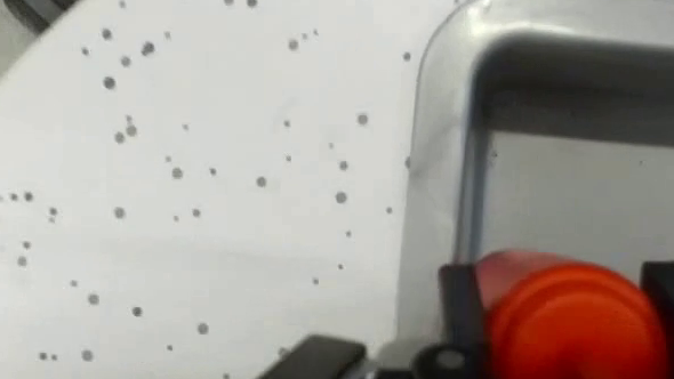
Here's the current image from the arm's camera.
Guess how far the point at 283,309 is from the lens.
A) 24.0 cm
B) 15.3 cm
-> A
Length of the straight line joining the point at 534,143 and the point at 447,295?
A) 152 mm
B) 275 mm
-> A
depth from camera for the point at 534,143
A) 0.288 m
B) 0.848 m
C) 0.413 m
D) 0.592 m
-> A
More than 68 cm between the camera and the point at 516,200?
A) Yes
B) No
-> B
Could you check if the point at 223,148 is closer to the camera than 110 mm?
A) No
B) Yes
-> A
